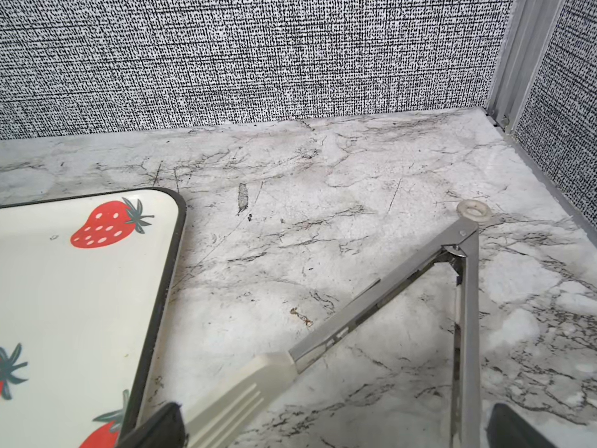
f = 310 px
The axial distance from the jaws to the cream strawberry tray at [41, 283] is 13.5 cm.
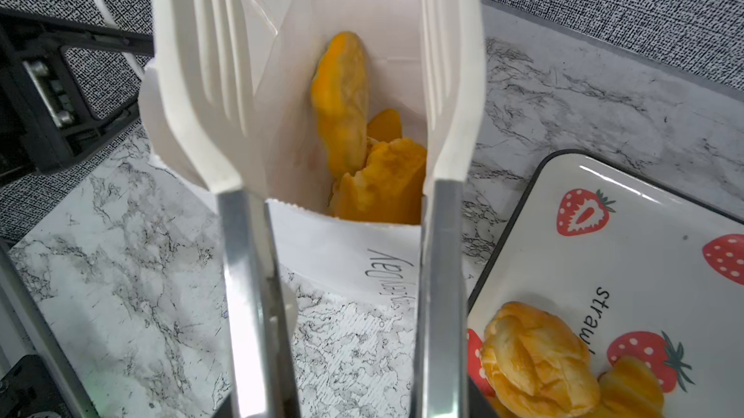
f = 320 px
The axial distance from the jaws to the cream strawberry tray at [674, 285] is 17.1 cm.
